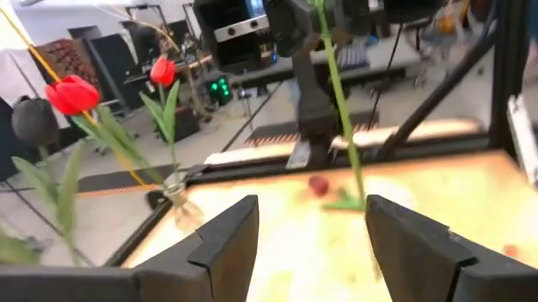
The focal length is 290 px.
(1) What translation, sideways and vertical only, points the jaws at the tulip seen at [74, 97]? A rough figure will do. Spell it out.
Solution: Left by twenty-nine centimetres, up by one centimetre
(2) how far do I still have to push forward to be even with the tulip seen at [74, 97]
A rough figure will do. Spell it out.
Solution: Twenty-nine centimetres
